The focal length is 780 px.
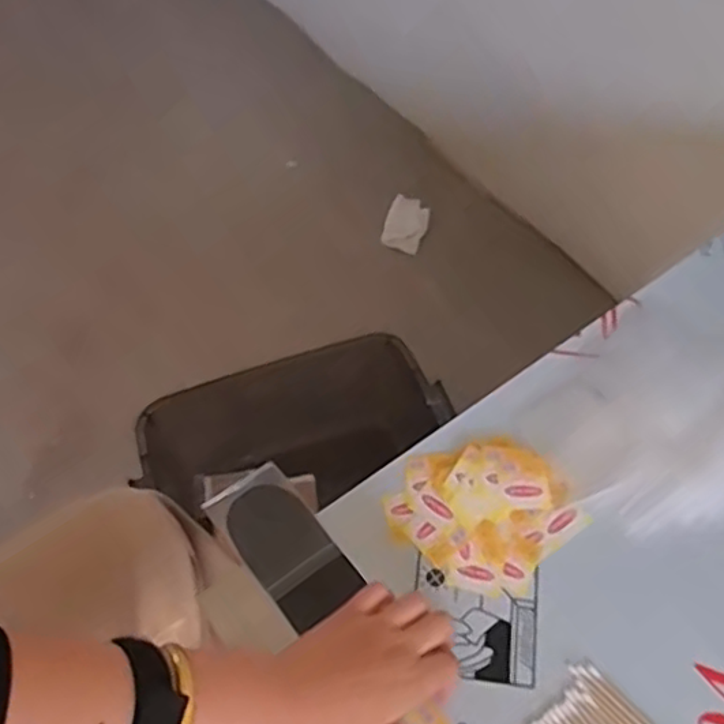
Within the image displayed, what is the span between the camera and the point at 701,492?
594 mm

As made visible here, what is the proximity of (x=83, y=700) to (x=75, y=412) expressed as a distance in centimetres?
85.4

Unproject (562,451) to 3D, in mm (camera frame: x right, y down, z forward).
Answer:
(160, 73, 618)

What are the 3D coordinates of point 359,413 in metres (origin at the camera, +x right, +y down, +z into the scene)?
(-0.004, 0.077, 1.129)

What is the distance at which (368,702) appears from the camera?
44.5 cm

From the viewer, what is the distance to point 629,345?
2.230 ft

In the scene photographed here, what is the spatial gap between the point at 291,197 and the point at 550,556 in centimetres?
95.3

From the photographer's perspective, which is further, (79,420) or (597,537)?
(79,420)

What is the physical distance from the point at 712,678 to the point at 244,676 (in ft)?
1.09

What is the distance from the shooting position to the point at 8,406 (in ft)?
3.91

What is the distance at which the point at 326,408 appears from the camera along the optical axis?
1101mm

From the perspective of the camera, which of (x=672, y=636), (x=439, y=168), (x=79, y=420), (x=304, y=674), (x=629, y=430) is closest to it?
(x=304, y=674)

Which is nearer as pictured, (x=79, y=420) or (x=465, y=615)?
(x=465, y=615)

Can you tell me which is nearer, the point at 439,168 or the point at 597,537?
the point at 597,537

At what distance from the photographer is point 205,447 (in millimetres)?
1041

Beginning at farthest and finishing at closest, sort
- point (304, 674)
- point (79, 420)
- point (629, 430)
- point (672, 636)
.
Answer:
point (79, 420) > point (629, 430) > point (672, 636) > point (304, 674)

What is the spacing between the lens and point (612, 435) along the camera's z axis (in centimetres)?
61.6

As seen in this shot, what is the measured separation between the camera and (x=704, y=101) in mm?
1182

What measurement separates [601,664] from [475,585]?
0.10 metres

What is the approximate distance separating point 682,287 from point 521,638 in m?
0.37

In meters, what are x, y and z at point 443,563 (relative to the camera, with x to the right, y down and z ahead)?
(0.062, 0.153, 0.580)

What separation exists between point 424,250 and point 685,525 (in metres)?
0.85

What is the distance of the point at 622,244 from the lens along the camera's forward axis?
1290 millimetres
